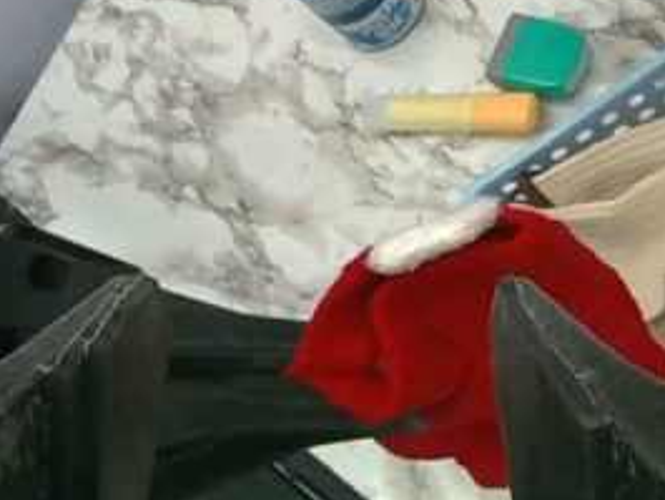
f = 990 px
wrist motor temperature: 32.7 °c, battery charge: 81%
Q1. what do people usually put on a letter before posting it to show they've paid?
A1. a postage stamp

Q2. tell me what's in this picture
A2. a gripper is over a marble-patterned surface with a red cloth item with white fluffy trim, a yellow and orange stick-shaped thing, a small teal and grey object, and a blue polka-dot edge next to some beige fabric.

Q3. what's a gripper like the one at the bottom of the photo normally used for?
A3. it's used for grabbing and holding things.

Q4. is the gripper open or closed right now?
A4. the gripper is open, with a wide gap between its jaws.

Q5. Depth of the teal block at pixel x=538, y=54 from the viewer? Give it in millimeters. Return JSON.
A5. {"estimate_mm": 555}

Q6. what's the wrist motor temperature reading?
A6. 32.7 °c

